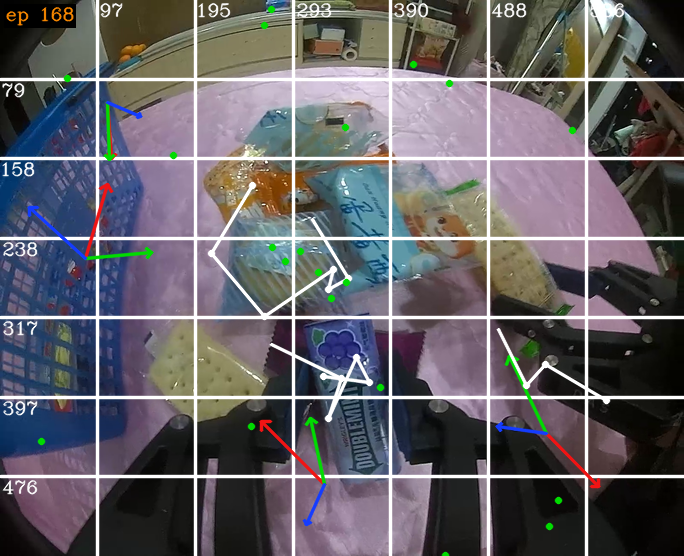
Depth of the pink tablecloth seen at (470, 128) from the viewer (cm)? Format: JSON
{"result_cm": 23.5}

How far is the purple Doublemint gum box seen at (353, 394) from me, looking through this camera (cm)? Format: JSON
{"result_cm": 9.5}

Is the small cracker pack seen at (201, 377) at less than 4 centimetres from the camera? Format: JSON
{"result": false}

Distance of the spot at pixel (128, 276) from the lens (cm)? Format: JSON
{"result_cm": 13.5}

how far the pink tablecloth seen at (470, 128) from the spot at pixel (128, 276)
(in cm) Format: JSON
{"result_cm": 35.5}

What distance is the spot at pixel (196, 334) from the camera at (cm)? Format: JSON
{"result_cm": 11.4}

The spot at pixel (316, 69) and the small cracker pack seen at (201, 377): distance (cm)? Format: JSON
{"result_cm": 38.8}

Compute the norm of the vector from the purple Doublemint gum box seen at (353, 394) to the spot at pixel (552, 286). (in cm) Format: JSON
{"result_cm": 15.0}

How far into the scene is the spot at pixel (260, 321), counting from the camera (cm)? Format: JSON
{"result_cm": 13.3}

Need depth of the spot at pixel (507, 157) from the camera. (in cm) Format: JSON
{"result_cm": 22.2}

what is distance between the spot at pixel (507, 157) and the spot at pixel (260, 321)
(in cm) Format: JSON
{"result_cm": 28.8}

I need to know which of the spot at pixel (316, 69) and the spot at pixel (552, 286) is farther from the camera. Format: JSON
{"result": "spot at pixel (316, 69)"}

